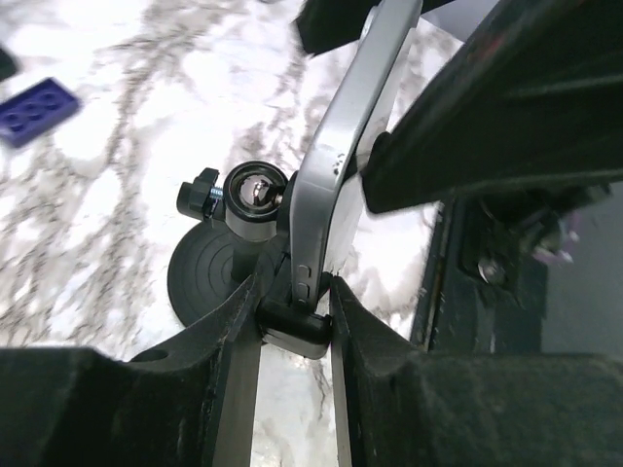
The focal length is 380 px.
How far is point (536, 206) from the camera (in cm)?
39.3
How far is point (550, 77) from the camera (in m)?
0.069
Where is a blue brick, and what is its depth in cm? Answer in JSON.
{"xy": [46, 104], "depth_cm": 30.7}
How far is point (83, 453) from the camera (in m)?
0.037
